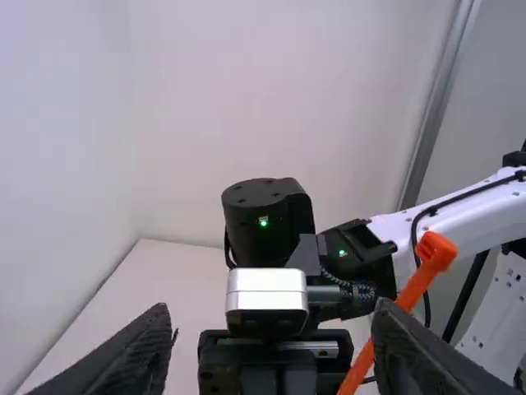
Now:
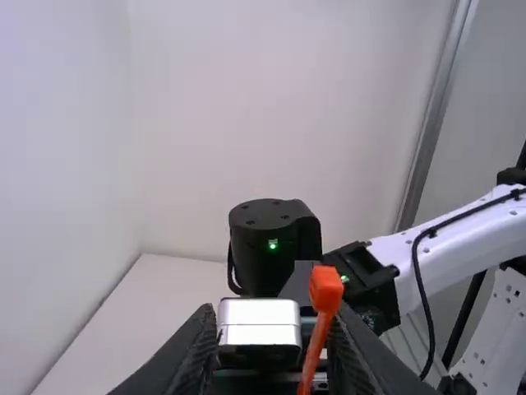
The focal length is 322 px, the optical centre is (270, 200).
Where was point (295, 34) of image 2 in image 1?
[300, 22]
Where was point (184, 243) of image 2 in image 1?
[183, 229]
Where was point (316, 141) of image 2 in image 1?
[317, 131]
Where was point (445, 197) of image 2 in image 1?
[442, 191]
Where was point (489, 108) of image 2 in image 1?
[491, 103]
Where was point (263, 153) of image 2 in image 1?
[264, 141]
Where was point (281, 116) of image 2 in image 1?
[283, 105]
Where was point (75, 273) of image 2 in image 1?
[75, 255]
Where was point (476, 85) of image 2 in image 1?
[479, 79]
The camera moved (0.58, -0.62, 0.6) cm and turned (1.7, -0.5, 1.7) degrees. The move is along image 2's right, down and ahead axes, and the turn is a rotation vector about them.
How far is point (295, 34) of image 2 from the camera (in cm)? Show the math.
In image 1: (300, 22)
Lens distortion: small
With the camera's turn undone = (300, 22) rotated by (-1.7, 0.5, -1.7) degrees = (297, 33)
Shift in x = 297 - 295 = 2 px, too small to triangulate
Estimated depth ≈ 78.2 cm
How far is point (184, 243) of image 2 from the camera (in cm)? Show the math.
In image 1: (183, 229)
Lens distortion: small
With the camera's turn undone = (183, 229) rotated by (-1.7, 0.5, -1.7) degrees = (187, 241)
Shift in x = 187 - 184 = 3 px, too small to triangulate
Estimated depth ≈ 101.0 cm
